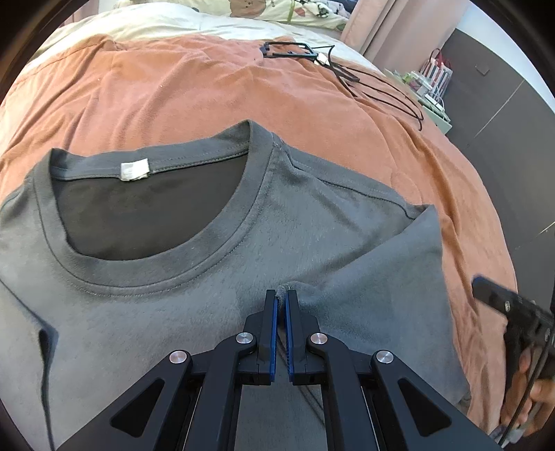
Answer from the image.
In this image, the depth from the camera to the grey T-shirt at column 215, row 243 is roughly 12.4 cm.
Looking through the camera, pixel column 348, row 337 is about 12.3 cm away.
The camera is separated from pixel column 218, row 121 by 14.8 cm.
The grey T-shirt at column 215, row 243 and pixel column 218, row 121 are 10.1 cm apart.
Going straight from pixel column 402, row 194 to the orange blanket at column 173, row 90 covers 25.4 cm.
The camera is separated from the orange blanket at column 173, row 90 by 14.8 cm.
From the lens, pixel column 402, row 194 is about 19.3 cm away.
